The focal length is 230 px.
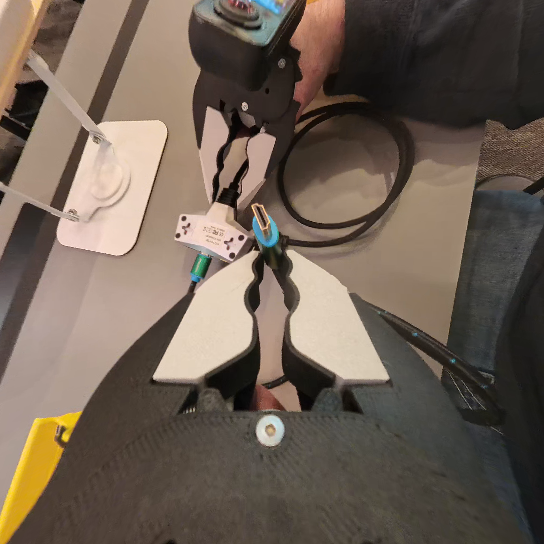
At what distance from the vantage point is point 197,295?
0.093 meters

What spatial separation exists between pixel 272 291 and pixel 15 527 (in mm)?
309

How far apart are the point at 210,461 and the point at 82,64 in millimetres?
711

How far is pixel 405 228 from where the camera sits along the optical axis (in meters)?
0.247

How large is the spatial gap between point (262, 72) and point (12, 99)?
9.546 ft

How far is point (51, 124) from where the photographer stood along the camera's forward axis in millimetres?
447

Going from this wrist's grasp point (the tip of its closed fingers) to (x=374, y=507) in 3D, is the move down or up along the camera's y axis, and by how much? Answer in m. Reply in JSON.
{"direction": "down", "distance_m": 0.051}

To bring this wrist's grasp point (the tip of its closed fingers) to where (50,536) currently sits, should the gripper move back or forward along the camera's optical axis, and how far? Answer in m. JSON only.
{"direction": "back", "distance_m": 0.106}

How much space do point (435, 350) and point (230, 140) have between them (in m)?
0.241

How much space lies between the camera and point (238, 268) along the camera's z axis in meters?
0.109

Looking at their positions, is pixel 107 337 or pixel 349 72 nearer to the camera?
pixel 349 72

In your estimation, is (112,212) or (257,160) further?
(112,212)

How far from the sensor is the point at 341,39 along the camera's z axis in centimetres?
21.3

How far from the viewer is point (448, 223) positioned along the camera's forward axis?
23.7cm

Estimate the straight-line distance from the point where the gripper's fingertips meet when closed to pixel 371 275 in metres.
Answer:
0.152

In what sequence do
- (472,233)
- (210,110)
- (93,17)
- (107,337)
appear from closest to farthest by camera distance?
(210,110)
(472,233)
(107,337)
(93,17)

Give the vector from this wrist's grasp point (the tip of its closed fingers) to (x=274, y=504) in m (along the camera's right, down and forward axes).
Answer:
(0.000, 0.051, -0.103)

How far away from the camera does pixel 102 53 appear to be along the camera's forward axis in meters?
0.445

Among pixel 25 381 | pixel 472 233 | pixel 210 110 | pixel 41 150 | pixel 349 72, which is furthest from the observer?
pixel 41 150

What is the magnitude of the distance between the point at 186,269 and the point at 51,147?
40.2 cm

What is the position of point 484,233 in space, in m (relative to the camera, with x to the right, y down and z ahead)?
(0.245, -0.044, 0.263)

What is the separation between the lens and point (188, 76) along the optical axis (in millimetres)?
374

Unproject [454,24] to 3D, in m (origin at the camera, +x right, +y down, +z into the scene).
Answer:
(0.153, -0.207, 0.191)

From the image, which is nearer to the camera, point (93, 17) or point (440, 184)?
point (440, 184)

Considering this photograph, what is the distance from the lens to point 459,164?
244 mm

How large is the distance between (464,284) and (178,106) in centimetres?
47.2

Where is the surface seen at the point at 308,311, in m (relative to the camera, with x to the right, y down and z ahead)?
(0.014, 0.015, 0.085)
